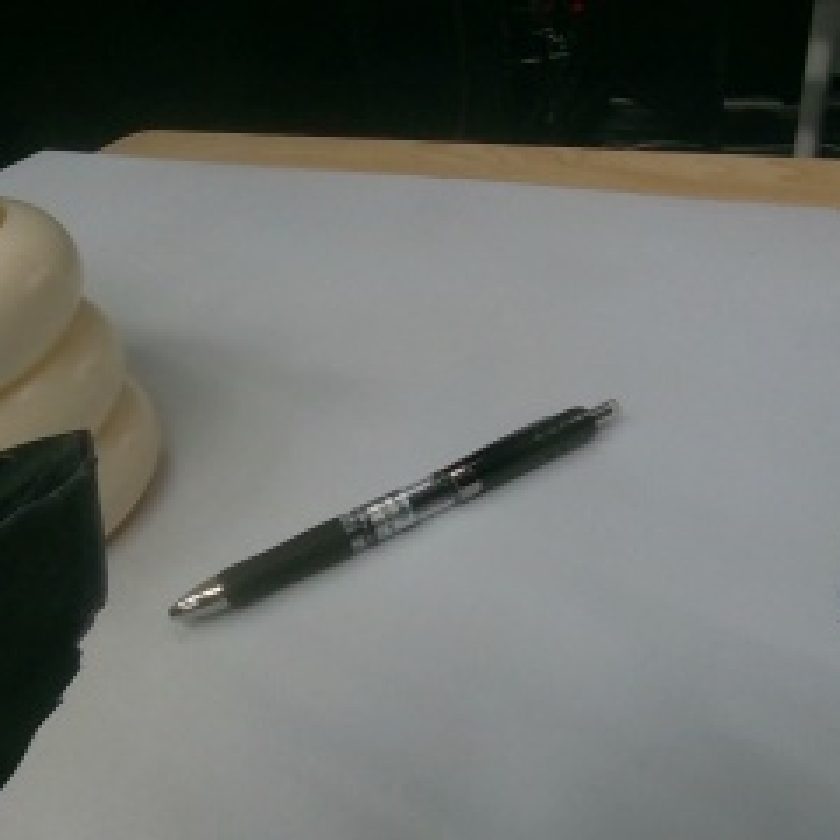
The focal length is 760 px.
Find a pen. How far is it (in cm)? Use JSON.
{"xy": [547, 439], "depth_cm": 23.8}
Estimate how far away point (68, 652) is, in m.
0.07
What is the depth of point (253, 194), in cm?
46.7
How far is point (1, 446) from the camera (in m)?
0.20
